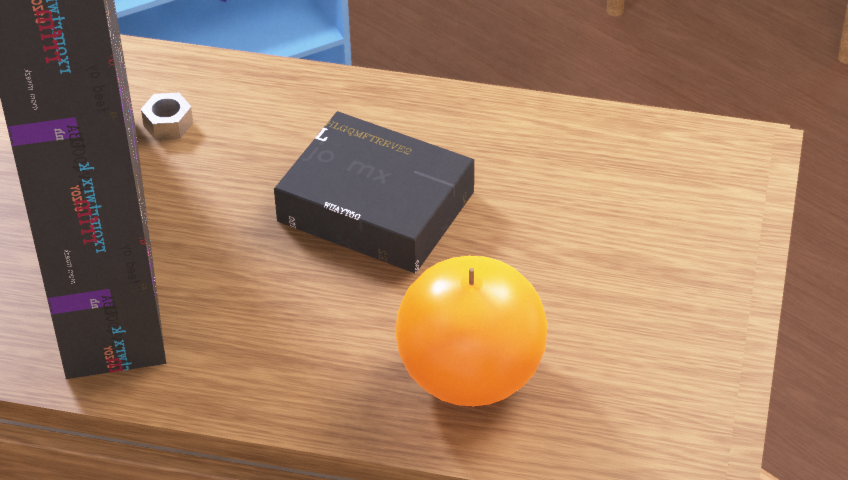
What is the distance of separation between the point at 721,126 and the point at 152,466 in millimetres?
393

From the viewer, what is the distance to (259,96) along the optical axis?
1171 mm

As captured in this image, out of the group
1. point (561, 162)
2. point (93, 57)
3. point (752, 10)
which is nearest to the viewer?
point (93, 57)

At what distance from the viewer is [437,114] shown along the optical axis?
115.8cm

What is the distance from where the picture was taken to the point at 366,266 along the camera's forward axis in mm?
1073

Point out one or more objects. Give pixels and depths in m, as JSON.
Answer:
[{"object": "nut", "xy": [165, 108], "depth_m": 1.157}]

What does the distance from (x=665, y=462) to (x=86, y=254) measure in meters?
0.307

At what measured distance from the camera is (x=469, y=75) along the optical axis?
3072mm

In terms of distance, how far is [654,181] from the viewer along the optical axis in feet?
3.661

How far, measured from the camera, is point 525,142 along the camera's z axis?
1140 millimetres

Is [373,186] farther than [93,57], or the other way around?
[373,186]

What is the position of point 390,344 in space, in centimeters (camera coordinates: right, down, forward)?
(-1.8, 5.6, 103.4)

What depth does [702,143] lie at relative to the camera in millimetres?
1137

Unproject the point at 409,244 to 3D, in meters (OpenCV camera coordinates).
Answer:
(-0.008, 0.002, 1.053)

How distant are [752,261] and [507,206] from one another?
14.1 centimetres

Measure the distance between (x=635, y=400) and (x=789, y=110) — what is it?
2.070 meters

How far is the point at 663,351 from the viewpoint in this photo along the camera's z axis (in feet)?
3.372

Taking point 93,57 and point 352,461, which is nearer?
point 93,57
